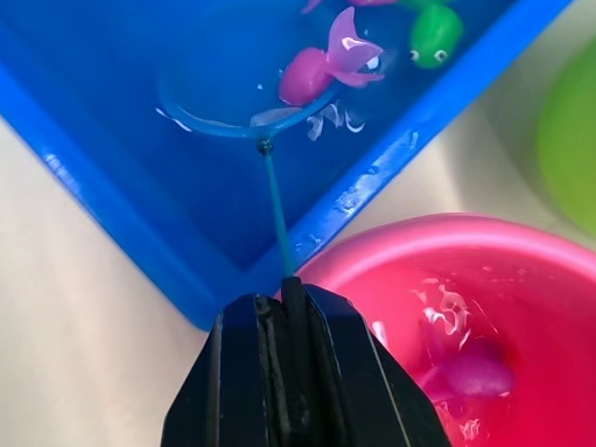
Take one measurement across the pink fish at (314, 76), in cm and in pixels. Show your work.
Real span: about 3.8 cm
Endpoints: (281, 100), (367, 41)
Span in pixels = sqrt((367 - 281)^2 + (100 - 41)^2) = 104 px
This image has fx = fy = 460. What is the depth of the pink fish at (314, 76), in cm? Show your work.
Distance = focal length * real span / span in pixels = 460 * 3.8 / 104 = 16.8 cm
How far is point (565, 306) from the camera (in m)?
0.133
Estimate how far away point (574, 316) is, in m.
0.133
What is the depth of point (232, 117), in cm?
18.2
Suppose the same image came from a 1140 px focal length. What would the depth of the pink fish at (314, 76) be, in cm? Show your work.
Distance = focal length * real span / span in pixels = 1140 * 3.8 / 104 = 41.7 cm
